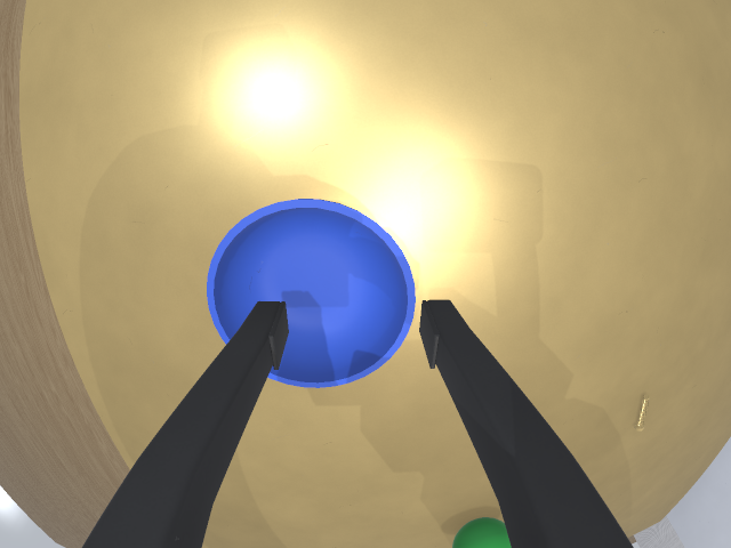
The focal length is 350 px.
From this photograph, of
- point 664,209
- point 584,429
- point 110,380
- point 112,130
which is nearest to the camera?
point 112,130

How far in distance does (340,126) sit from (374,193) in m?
0.031

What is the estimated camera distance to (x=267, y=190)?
0.138 meters

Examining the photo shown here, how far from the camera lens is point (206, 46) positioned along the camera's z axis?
0.113 meters

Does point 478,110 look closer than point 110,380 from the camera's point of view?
Yes

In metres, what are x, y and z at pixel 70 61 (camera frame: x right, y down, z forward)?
(-0.142, -0.104, 0.104)

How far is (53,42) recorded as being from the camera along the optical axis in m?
0.098

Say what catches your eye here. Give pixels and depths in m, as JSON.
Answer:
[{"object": "bowl", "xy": [319, 288], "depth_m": 0.152}, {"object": "bolt", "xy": [642, 412], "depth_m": 0.207}, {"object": "ball", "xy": [482, 534], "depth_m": 0.218}]

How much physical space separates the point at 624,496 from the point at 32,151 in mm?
615

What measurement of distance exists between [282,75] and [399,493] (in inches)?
10.54

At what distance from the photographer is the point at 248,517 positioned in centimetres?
23.5

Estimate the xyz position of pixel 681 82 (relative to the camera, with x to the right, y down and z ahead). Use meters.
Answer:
(0.180, -0.108, 0.120)

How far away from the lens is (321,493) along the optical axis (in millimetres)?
220

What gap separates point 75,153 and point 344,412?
199 mm

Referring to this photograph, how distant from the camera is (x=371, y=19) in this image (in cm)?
11.4

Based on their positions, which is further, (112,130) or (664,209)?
(664,209)

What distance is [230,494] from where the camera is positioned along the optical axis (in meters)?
0.221

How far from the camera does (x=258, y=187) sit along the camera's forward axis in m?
0.138
